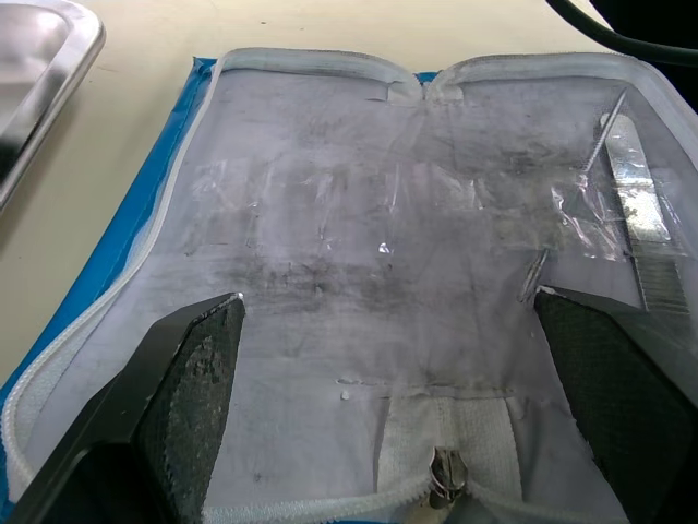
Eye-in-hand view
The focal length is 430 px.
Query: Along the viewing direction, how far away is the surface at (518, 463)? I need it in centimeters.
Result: 8.2
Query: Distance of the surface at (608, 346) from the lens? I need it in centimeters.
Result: 7.3
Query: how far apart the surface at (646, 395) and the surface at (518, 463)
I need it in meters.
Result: 0.029
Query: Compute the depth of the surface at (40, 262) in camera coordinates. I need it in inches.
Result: 4.8
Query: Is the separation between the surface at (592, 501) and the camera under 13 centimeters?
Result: Yes
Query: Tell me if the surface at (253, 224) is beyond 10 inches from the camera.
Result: No
